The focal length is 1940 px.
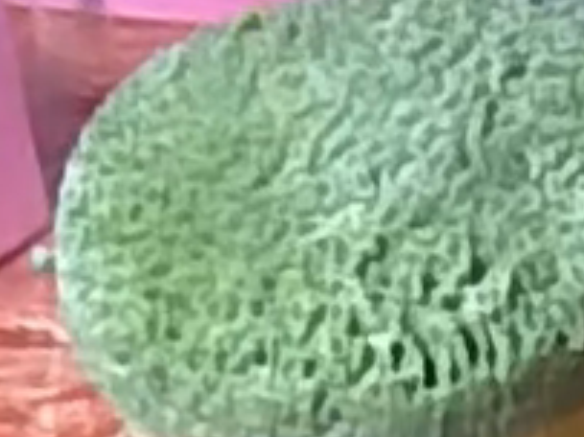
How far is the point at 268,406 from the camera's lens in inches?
11.45

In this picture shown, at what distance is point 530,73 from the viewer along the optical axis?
12.78 inches

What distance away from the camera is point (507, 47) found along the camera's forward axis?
0.331 m

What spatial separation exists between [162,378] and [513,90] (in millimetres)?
76

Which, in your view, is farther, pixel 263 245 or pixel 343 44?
pixel 343 44

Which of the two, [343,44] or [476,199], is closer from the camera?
[476,199]

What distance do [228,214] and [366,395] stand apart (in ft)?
0.140

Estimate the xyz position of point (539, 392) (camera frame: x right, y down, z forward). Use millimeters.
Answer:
(37, 26, 291)

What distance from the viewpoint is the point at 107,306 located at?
1.006ft

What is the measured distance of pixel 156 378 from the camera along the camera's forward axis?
300 mm

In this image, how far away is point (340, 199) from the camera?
309 mm

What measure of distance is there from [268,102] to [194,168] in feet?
0.063

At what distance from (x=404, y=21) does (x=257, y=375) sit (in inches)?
3.22

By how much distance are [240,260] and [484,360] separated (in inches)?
1.67

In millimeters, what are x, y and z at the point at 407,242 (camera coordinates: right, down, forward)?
(18, 4, 300)

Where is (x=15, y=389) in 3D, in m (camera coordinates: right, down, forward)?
(-0.053, 0.033, 0.378)

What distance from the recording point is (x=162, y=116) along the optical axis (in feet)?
1.100

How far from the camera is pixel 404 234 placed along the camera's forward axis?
301 mm

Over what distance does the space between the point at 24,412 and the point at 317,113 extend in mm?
89

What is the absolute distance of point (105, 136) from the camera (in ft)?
1.098
